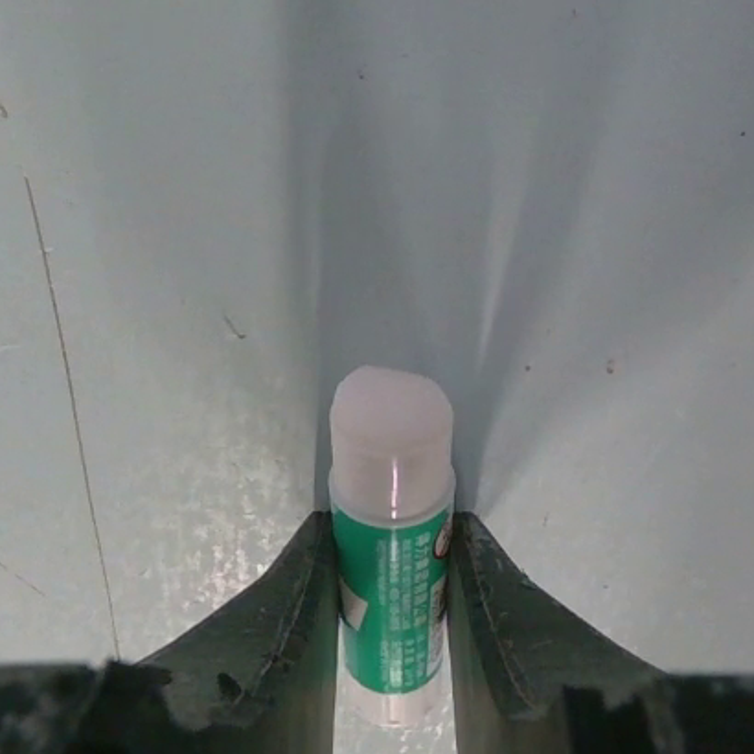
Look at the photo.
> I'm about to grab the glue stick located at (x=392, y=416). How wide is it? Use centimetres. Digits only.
1.8
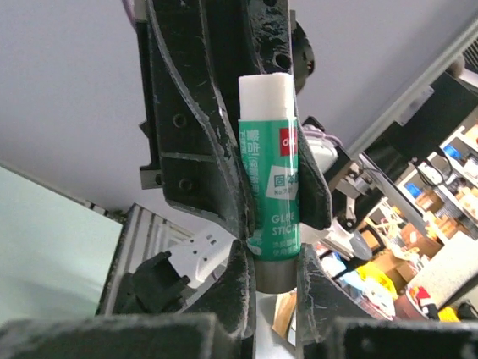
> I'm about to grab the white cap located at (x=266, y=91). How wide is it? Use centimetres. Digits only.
1.8
